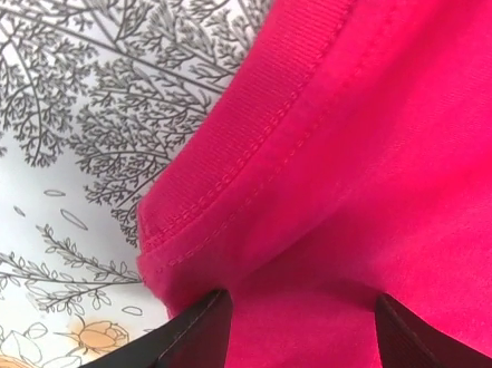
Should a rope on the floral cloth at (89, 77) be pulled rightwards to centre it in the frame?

Yes

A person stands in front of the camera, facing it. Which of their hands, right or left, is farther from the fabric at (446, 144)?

Right

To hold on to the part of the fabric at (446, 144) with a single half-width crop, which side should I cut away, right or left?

Left

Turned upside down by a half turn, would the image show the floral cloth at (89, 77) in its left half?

No

